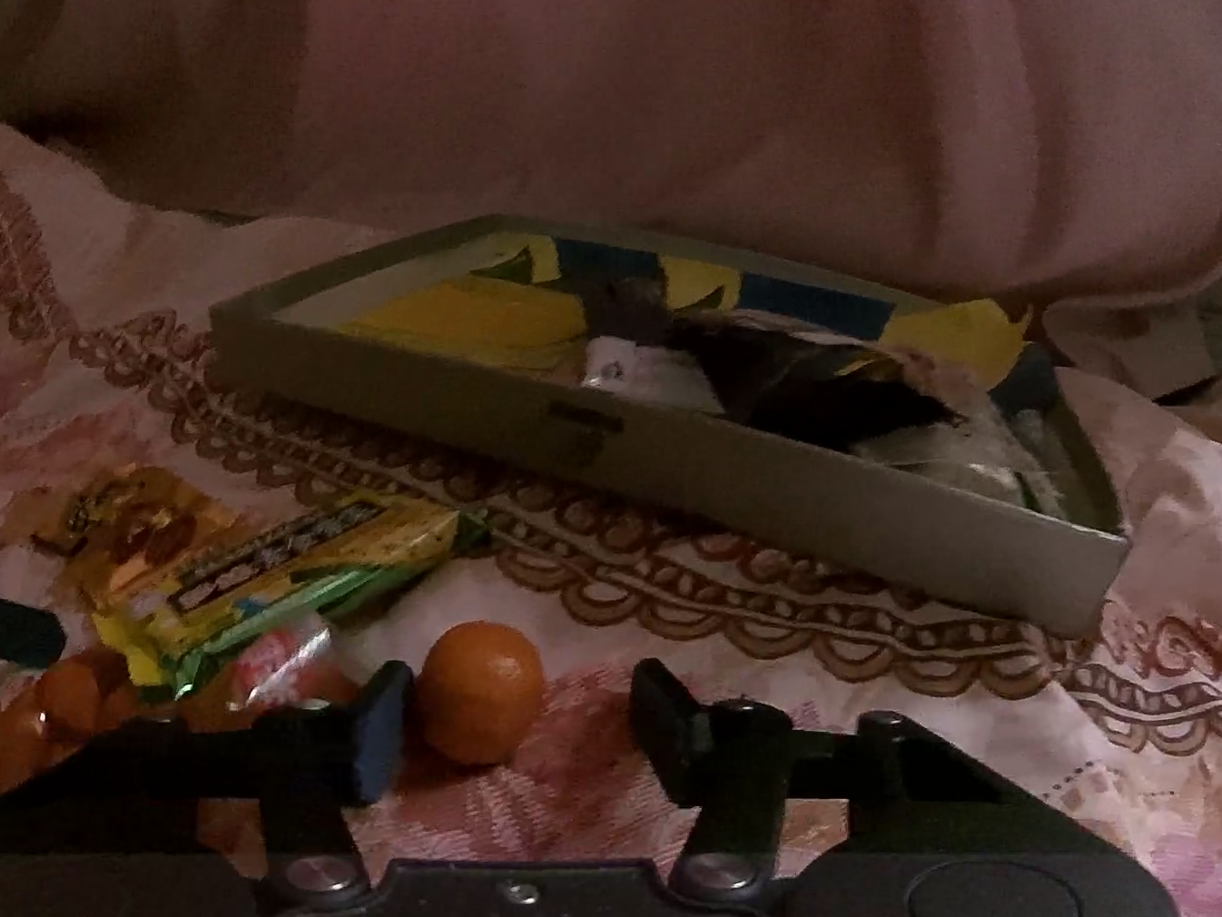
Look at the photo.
Which side is the orange ball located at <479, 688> on compared to the box located at <969, 548> in the image, right or left? Format: JSON
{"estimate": "left"}
Is the width of the orange ball over 1 cm? Format: JSON
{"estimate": true}
With the orange ball as the fixed target, is the box located at <969, 548> moved down or up in the image? Format: JSON
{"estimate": "down"}
